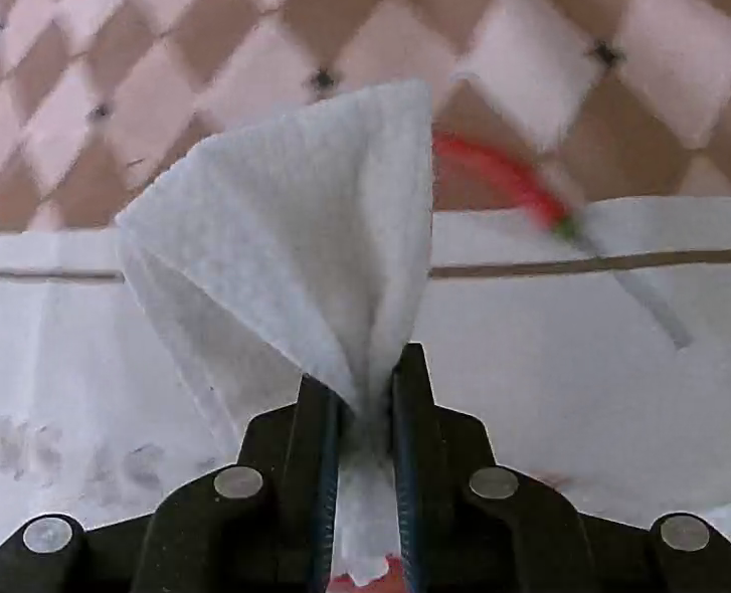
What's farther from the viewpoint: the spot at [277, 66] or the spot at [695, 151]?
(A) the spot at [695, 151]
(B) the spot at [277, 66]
(B) the spot at [277, 66]
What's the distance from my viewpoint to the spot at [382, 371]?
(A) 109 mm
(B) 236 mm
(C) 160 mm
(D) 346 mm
(A) 109 mm
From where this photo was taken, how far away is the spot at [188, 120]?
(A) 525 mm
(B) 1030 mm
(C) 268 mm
(C) 268 mm
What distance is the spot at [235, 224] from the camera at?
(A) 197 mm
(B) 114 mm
(B) 114 mm
